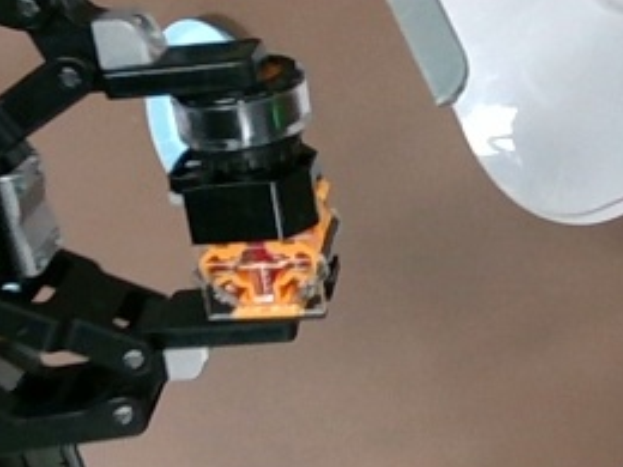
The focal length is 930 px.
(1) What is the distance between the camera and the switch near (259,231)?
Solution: The depth is 255 millimetres.
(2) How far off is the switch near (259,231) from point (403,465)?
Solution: Roughly 590 millimetres in a straight line.
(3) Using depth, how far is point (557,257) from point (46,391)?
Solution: It comes to 403 millimetres.
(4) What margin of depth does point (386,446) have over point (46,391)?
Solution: Approximately 504 millimetres.
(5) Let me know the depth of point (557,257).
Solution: It's roughly 623 millimetres from the lens.
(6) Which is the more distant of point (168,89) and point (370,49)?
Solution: The farther one is point (370,49).
